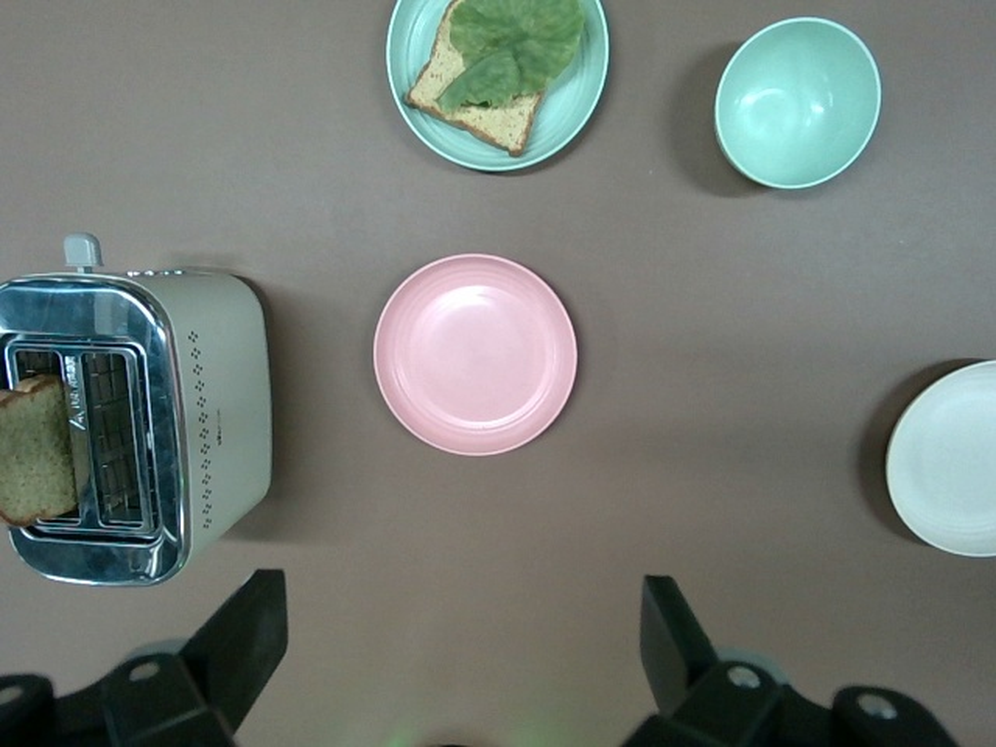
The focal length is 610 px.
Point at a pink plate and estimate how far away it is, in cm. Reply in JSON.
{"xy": [475, 349], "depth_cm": 60.5}
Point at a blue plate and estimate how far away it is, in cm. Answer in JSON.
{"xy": [568, 105], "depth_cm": 55.0}
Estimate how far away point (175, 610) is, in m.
0.68
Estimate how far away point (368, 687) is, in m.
0.69
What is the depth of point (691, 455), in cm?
61.4
